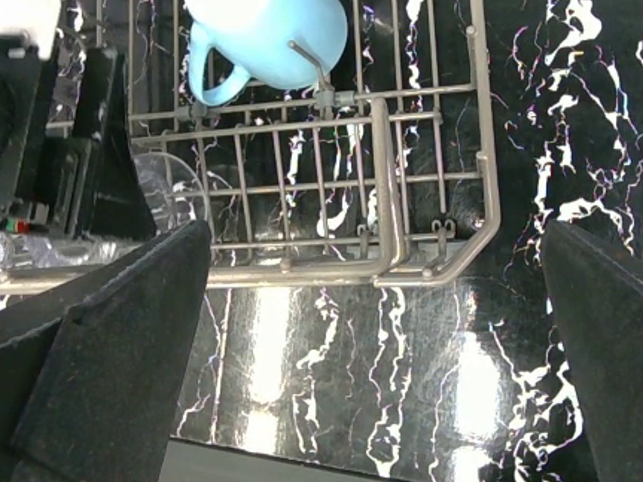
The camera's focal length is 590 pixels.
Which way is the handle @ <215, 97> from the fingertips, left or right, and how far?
Left 0.115 m
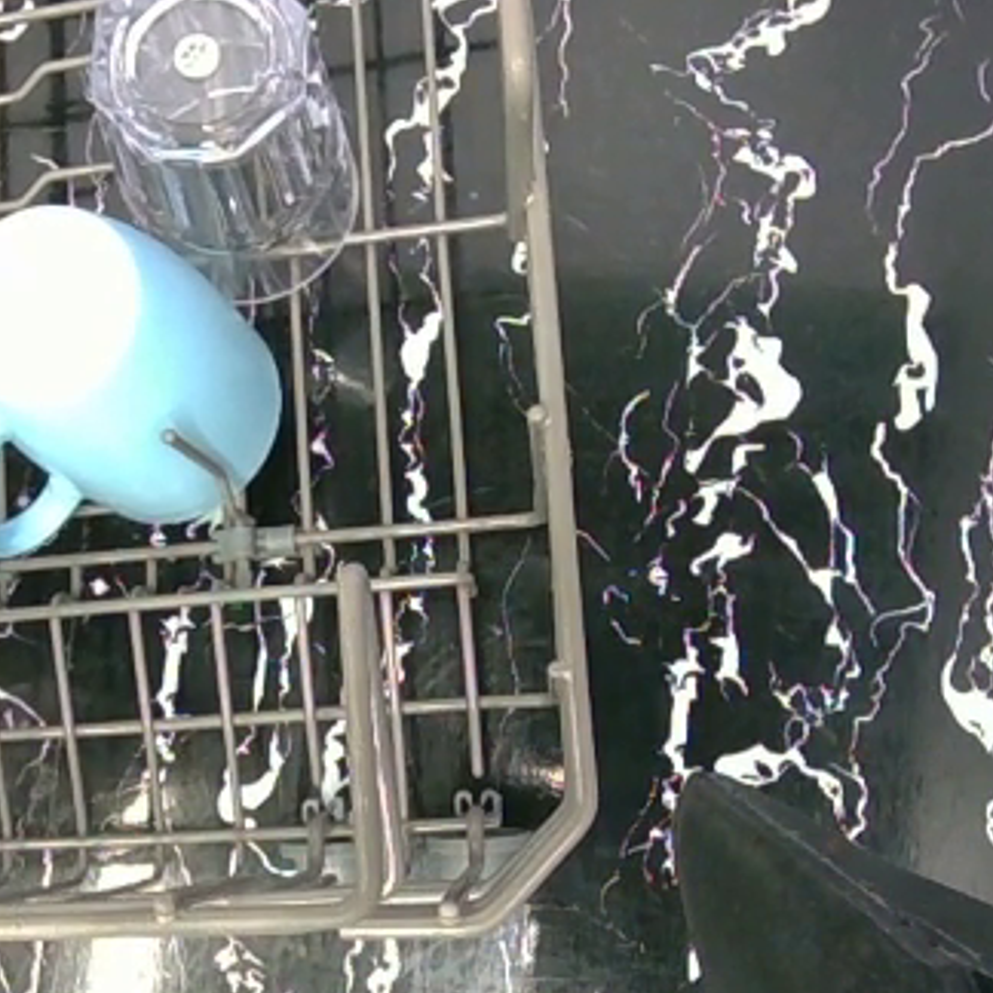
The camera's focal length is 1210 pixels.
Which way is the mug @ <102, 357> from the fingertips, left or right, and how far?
Left 0.063 m
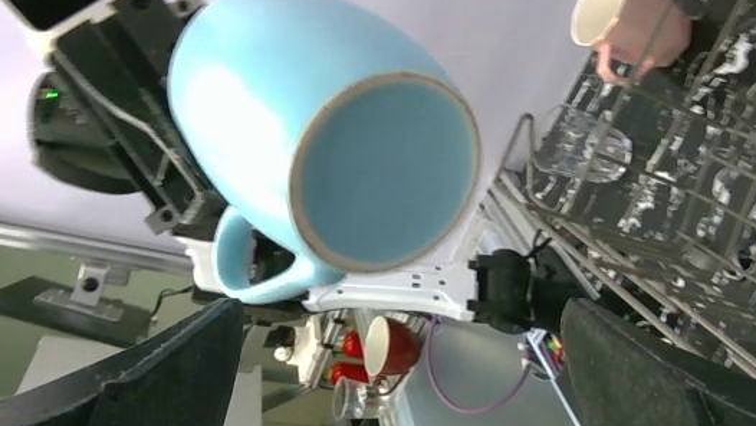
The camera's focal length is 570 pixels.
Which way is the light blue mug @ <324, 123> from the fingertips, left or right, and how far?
Left 0.017 m
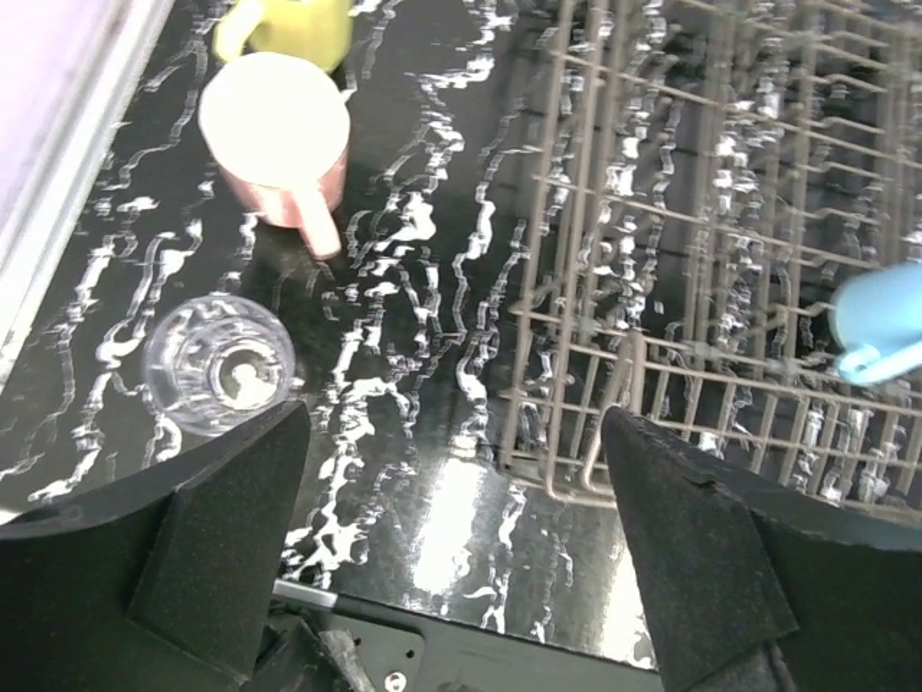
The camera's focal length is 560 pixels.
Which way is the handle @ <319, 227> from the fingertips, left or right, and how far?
Left 0.087 m
